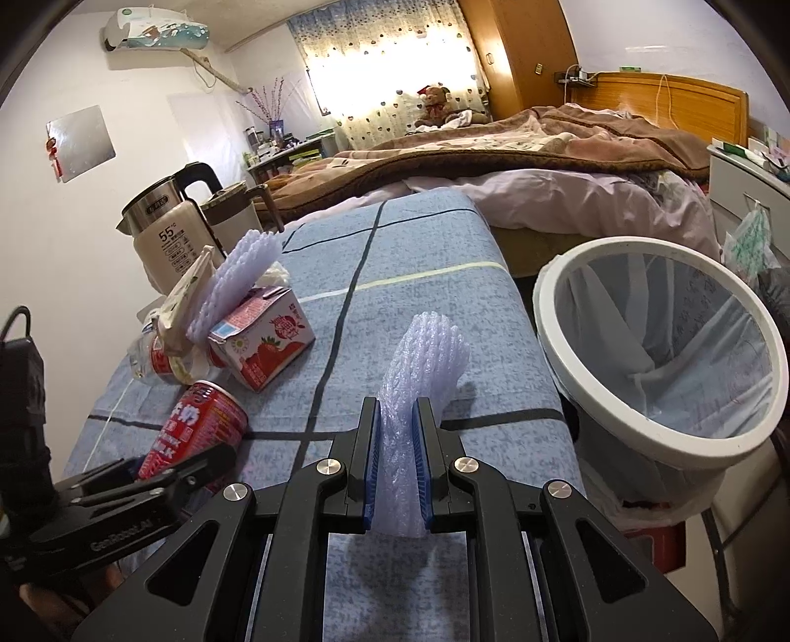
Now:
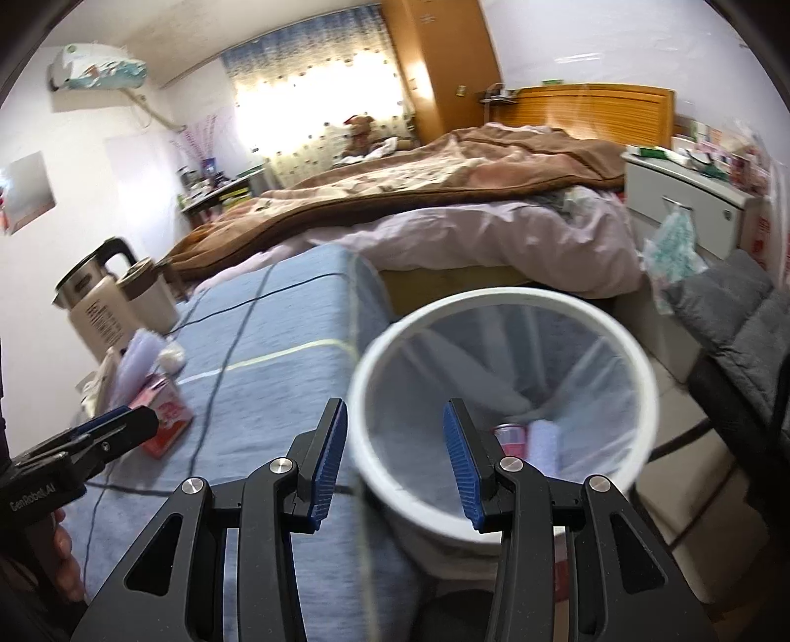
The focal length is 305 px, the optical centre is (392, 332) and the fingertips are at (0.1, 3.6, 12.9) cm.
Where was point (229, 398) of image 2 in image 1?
[369, 317]
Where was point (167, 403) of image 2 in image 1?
[283, 318]
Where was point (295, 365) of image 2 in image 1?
[458, 283]
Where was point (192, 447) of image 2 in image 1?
[316, 375]
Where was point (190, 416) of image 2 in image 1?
[310, 338]
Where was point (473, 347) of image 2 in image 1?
[618, 294]
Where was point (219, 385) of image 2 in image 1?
[350, 305]
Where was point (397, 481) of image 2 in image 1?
[600, 398]
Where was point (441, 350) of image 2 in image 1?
[594, 291]
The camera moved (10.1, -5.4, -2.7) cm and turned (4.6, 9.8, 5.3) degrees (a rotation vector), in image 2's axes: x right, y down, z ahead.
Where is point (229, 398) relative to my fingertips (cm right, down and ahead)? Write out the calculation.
Same point in image 1: (369, 317)
Lens distortion: too large to triangulate
Depth by eye ≈ 26.6 cm
Right of the camera ≈ -16.2 cm
Down from the camera ≈ 6.5 cm
From the fingertips = (right, down, depth) - fingertips = (-16.2, 6.5, 26.6) - (0.1, 3.6, 12.9) = (-16.3, 2.9, 13.7) cm
Is that point where the fingertips would close? no
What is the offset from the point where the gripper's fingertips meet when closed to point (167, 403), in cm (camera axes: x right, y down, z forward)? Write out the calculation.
Same point in image 1: (283, 318)
Lens distortion: too large to triangulate
Depth by eye ≈ 23.1 cm
Right of the camera ≈ -21.9 cm
Down from the camera ≈ 6.9 cm
From the fingertips = (right, down, depth) - fingertips = (-21.9, 6.9, 23.1) - (0.1, 3.6, 12.9) = (-22.0, 3.3, 10.2) cm
Is that point where the fingertips would close? no
